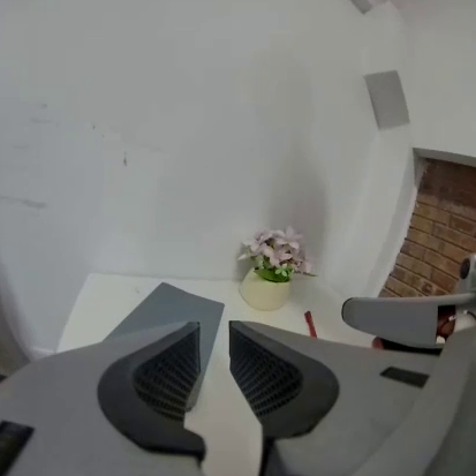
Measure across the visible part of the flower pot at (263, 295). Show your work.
Actual size ≈ 12.1 cm
Opposite edges: (241, 284), (286, 300)
Size in pixels = √((286 - 241)² + (300 - 284)²) = 48 px
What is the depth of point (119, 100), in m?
0.28
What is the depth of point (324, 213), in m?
0.56
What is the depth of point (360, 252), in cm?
59.9
